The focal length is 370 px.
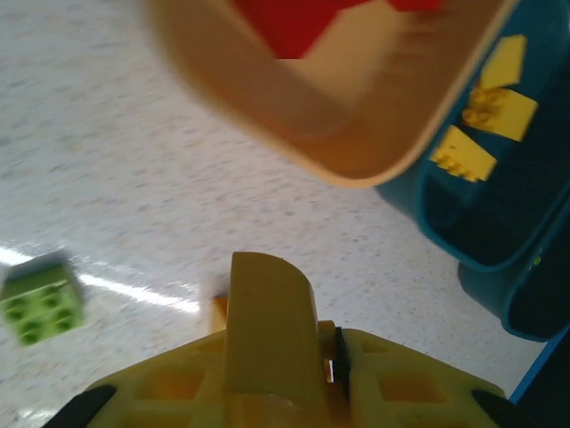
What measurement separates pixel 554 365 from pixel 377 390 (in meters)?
0.73

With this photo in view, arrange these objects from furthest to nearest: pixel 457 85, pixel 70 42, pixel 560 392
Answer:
pixel 560 392 → pixel 457 85 → pixel 70 42

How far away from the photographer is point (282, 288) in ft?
0.27

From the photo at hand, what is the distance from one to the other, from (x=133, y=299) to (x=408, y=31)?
249 millimetres

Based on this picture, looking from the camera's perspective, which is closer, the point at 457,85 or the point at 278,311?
the point at 278,311

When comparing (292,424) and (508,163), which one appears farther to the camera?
(508,163)

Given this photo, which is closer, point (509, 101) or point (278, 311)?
point (278, 311)

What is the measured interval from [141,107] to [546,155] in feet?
1.07

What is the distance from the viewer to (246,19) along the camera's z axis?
0.20m

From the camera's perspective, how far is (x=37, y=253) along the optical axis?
0.20 meters

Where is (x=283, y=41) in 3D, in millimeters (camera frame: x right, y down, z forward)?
(-1, -86, 181)

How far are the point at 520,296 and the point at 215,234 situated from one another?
388mm

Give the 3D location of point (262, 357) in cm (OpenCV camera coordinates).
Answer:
(-0.4, 2.7, 6.8)

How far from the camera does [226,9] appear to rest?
0.19m

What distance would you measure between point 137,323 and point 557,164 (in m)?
0.35

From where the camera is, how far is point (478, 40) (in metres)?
0.20

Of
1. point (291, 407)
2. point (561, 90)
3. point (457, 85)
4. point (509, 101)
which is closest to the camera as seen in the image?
point (291, 407)

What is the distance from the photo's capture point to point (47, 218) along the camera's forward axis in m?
0.19

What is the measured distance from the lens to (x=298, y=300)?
0.08 meters

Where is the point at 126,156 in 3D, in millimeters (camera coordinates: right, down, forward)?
(-87, -32, 200)

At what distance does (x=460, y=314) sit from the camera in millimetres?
418

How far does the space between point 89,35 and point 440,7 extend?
0.20 m

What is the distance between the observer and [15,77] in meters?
0.17
